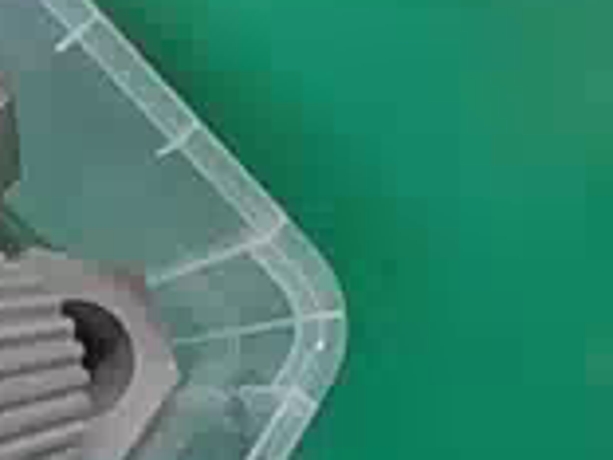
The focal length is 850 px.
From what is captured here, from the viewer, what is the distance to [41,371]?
29.9 cm

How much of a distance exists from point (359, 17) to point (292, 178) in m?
0.134

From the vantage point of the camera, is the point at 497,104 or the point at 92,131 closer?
the point at 92,131

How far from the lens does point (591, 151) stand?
71.4 centimetres

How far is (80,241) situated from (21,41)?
4.39 inches

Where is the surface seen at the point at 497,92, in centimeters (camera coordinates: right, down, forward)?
(14.9, -10.6, 65.5)

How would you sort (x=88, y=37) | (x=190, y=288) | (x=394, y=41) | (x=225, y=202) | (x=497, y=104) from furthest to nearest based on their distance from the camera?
(x=497, y=104), (x=394, y=41), (x=190, y=288), (x=225, y=202), (x=88, y=37)

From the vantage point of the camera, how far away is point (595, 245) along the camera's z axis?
693 millimetres

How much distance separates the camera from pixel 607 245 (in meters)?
0.703

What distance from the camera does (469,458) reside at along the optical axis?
0.559 m

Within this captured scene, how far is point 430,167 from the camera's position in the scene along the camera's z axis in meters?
0.595

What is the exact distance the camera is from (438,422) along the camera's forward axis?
21.67 inches

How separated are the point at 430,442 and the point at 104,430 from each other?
249mm

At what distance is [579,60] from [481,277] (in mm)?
250

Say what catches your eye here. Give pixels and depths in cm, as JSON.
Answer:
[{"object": "bin wall", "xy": [269, 261], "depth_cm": 33.3}]

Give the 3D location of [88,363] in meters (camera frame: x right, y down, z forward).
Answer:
(-0.097, 0.061, 0.396)

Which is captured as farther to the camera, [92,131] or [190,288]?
[190,288]

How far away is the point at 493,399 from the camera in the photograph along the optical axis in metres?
0.584
